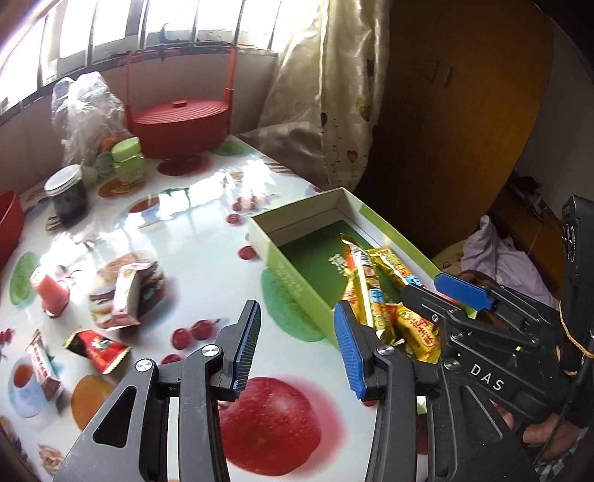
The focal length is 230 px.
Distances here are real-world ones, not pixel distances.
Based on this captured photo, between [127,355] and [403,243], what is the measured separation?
31.5 cm

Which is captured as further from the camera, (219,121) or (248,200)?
(219,121)

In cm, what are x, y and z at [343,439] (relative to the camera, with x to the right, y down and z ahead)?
(3.9, 15.3, 13.2)

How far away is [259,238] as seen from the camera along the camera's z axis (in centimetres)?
22.4

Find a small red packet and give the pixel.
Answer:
[98, 346]

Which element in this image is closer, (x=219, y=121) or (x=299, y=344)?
(x=299, y=344)

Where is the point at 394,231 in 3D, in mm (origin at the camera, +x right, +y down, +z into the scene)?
(123, -21, 263)

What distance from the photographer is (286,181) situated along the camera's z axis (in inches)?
13.86

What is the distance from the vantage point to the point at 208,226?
0.257 meters

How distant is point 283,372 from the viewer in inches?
6.53

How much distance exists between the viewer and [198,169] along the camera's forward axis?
0.339 metres

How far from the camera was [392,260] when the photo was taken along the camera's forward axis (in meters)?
0.241

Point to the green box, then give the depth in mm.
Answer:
(297, 285), 197 mm

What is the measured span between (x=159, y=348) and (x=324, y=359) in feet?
0.466

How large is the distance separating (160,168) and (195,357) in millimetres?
369

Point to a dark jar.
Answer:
[68, 195]

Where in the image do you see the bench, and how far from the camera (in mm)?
(193, 237), 241 mm

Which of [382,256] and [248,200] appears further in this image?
[248,200]

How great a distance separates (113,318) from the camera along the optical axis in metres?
0.145

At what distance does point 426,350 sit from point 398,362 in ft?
0.485

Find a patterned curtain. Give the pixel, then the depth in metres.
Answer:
(334, 92), 0.537 metres

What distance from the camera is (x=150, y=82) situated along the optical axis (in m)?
0.354

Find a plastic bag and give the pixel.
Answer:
[87,111]
